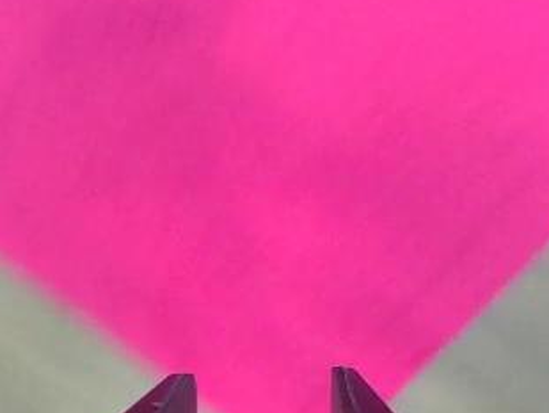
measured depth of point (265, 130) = 21.2 centimetres.
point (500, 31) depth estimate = 20.6 centimetres.
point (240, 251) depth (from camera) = 22.2 centimetres.
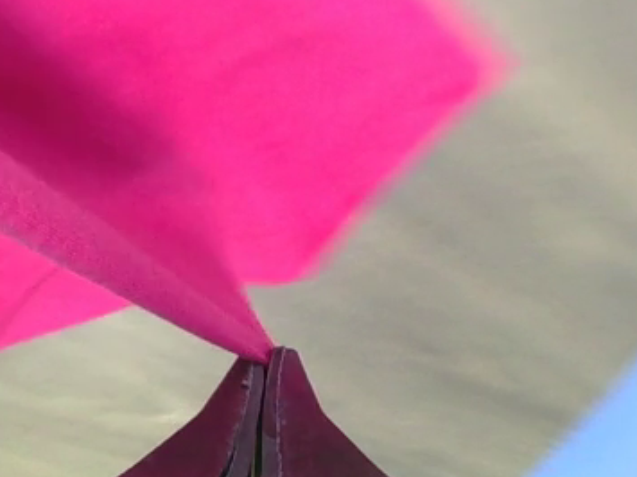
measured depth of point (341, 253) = 28.5 centimetres.
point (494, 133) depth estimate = 28.1 centimetres.
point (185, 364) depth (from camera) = 28.6 centimetres.
